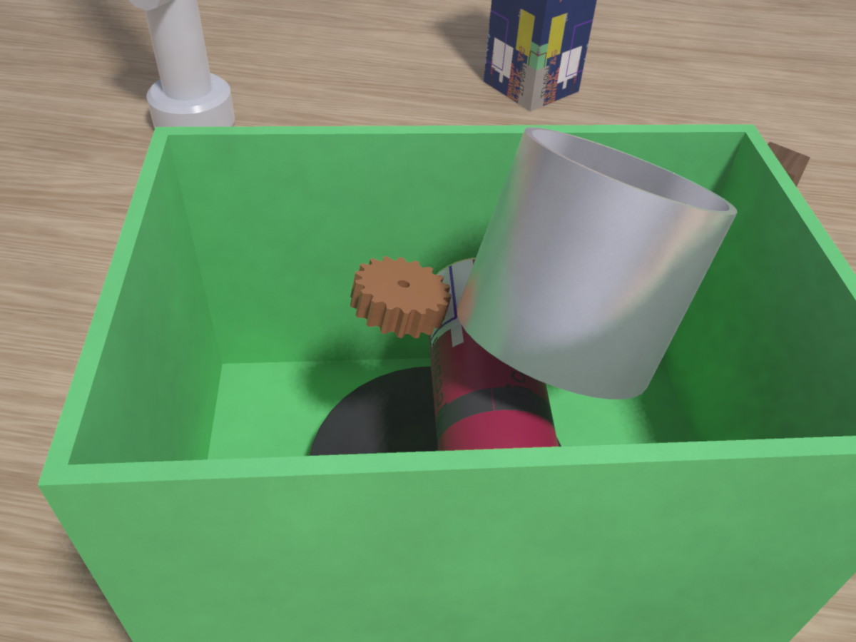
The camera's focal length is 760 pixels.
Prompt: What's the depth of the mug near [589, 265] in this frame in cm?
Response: about 27.2 centimetres

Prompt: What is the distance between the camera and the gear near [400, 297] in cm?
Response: about 34.4 centimetres

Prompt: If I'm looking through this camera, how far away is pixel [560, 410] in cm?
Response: about 46.8 centimetres

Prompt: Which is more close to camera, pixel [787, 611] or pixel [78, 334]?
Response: pixel [787, 611]

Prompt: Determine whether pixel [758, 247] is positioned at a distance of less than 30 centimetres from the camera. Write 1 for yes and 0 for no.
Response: 0

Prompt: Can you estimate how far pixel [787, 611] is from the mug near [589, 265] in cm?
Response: about 19.5 centimetres

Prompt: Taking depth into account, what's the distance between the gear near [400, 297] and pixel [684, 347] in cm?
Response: about 21.2 centimetres

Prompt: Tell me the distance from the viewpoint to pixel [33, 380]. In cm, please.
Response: about 47.3 centimetres

